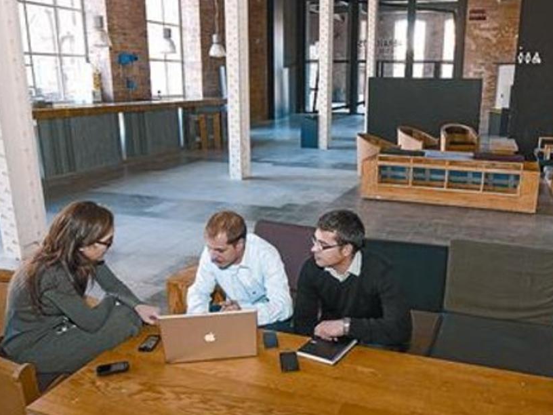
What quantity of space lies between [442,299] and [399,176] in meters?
4.29

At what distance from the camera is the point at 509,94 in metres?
14.8

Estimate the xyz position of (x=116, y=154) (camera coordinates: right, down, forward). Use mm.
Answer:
(-2957, -990, 9838)

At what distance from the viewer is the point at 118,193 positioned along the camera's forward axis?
25.3 ft

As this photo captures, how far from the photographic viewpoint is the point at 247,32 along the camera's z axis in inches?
325

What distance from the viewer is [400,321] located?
2.20 metres

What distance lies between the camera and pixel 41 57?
10090 millimetres

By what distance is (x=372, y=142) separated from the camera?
801cm

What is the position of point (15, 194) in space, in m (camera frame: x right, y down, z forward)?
(-2.31, -0.11, 4.77)

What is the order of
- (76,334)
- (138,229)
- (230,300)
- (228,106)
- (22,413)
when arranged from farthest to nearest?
(228,106) → (138,229) → (230,300) → (76,334) → (22,413)

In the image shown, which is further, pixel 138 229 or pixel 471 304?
pixel 138 229

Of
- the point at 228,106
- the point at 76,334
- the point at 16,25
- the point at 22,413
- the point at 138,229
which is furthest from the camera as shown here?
the point at 228,106

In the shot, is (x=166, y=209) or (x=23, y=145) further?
(x=166, y=209)

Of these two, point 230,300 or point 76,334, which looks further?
point 230,300

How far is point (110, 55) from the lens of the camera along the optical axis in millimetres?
10722

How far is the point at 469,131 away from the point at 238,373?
9.27 metres

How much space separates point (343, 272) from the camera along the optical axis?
2.26 m

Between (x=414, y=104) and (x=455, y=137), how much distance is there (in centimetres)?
143

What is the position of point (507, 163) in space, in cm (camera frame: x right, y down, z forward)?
(294, -56, 643)

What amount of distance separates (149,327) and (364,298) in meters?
0.92

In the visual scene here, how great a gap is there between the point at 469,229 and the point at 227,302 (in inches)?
166

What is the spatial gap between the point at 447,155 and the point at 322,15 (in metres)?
5.53

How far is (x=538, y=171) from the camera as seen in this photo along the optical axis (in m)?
6.28
